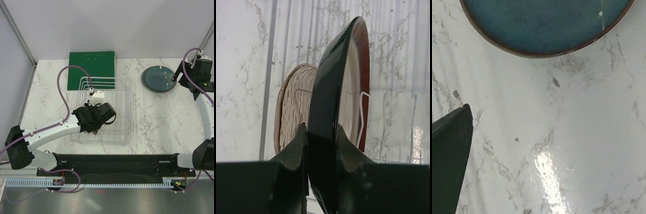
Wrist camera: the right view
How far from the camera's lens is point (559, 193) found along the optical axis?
402 millimetres

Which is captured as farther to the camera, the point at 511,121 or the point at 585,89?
the point at 511,121

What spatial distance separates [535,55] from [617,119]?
0.111 meters

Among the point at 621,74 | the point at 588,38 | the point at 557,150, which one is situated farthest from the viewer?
the point at 557,150

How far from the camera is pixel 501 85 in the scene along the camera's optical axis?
16.63 inches

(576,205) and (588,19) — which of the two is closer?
(588,19)

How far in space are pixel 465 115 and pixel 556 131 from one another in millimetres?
262

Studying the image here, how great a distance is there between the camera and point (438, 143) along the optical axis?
4.57 inches

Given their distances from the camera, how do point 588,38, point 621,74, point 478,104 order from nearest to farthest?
point 588,38 < point 621,74 < point 478,104

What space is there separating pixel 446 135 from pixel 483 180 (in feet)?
1.056

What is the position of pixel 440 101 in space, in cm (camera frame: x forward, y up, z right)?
(45.2, 0.8, -12.1)

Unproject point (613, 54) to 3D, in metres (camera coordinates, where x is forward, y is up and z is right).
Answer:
(0.374, 0.056, 0.081)

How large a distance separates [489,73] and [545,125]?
9.3 centimetres

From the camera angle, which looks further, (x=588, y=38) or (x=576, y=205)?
(x=576, y=205)

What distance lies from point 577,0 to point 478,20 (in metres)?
0.112

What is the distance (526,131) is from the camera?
41.3cm

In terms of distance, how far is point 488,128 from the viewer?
0.430 metres

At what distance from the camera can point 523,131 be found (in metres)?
0.414

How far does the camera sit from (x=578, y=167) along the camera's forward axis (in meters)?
0.392

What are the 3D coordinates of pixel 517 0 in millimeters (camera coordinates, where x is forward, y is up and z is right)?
(389, 119, -24)

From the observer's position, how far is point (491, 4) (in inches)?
15.49

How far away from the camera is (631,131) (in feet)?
1.216

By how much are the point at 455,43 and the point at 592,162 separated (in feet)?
0.720
